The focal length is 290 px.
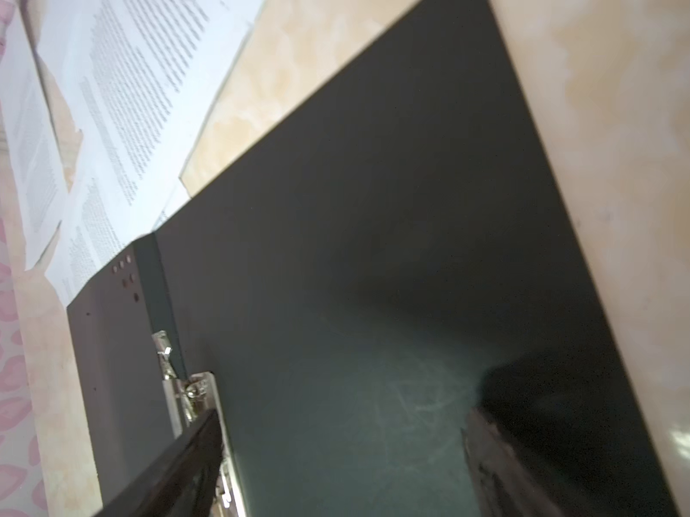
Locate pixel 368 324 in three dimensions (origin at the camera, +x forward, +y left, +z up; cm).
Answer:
(12.0, -1.0, -2.5)

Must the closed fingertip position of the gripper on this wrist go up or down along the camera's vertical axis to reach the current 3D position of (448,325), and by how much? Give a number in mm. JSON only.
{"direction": "up", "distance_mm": 29}

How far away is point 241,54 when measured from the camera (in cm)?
15.1

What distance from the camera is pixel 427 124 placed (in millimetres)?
102

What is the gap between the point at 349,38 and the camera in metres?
0.117

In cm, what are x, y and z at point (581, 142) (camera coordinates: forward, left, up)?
(8.1, -6.5, 3.0)

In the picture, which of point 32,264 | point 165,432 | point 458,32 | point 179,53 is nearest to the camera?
point 458,32

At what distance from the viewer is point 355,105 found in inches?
4.59

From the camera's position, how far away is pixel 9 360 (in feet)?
1.805

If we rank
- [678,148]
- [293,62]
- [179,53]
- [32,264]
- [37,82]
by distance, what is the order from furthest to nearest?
[32,264]
[37,82]
[179,53]
[293,62]
[678,148]

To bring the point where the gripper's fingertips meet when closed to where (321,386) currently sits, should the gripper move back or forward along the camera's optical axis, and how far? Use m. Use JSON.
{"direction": "forward", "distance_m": 0.041}

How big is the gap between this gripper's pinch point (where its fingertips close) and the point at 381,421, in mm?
32

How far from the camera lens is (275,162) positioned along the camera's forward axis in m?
0.141

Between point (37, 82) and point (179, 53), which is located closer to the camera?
point (179, 53)

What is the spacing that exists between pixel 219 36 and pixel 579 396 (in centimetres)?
21.8

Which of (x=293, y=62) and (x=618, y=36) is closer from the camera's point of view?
(x=618, y=36)

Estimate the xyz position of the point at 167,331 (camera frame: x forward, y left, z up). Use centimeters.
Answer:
(20.9, 12.8, -5.0)

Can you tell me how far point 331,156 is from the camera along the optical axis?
12.4 cm

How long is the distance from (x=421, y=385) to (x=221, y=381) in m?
0.130

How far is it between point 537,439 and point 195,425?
0.341ft

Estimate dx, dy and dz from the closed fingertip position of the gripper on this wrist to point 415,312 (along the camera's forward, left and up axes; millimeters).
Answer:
(15, -29, 32)

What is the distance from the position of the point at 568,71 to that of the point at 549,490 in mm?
99

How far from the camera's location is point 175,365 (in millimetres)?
204

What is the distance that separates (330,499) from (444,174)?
14.5 centimetres

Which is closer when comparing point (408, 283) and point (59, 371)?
point (408, 283)

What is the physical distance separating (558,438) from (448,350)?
38mm

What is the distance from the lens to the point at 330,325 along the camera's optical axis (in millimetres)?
130
